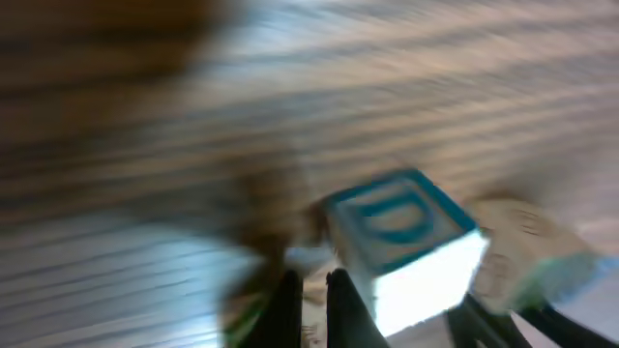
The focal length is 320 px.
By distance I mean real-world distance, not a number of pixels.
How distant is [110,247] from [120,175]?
0.021 m

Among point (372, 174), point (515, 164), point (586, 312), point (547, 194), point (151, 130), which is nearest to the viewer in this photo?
point (151, 130)

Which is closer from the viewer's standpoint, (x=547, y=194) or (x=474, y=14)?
(x=474, y=14)

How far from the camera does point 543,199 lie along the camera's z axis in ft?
0.467

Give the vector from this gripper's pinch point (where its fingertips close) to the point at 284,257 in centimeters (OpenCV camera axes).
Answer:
(-0.7, -0.7, 0.5)

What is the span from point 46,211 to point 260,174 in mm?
45

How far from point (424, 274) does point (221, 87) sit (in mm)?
61

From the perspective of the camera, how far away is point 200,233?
82 mm

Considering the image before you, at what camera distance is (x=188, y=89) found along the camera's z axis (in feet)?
0.200

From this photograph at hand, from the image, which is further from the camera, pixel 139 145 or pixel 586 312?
pixel 586 312

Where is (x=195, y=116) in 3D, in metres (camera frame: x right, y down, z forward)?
(-0.024, -0.012, 0.065)

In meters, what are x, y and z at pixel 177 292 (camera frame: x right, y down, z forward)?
(-0.039, 0.035, 0.092)

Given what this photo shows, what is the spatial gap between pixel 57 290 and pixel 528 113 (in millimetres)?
146

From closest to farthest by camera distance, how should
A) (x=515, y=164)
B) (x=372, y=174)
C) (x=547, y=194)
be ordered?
(x=372, y=174) < (x=515, y=164) < (x=547, y=194)

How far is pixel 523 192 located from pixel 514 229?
0.097 ft

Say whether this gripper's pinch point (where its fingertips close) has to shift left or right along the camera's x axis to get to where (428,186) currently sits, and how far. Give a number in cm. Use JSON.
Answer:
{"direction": "right", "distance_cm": 3.4}

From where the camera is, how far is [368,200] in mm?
88

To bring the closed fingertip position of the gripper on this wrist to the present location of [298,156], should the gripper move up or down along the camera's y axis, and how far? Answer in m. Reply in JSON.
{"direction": "up", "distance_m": 0.038}

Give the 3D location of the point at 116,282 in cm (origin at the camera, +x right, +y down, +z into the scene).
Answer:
(-5.1, 2.8, 8.2)

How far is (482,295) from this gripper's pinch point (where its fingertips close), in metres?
0.068

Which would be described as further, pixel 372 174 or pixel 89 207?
pixel 372 174

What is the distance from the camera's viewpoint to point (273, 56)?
2.50 inches

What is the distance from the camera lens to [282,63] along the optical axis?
6.5cm

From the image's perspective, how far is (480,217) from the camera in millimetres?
120

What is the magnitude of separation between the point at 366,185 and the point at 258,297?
0.175 feet

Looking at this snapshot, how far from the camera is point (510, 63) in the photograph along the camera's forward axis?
0.087 m

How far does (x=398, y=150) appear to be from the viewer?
0.091 m
